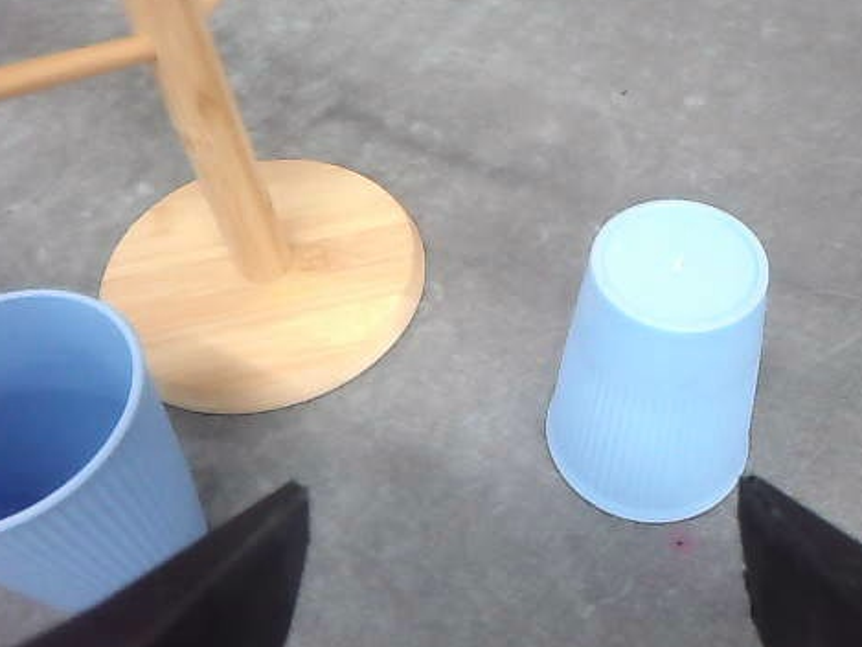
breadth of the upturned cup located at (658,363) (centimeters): 6.9
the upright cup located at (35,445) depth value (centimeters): 29.9
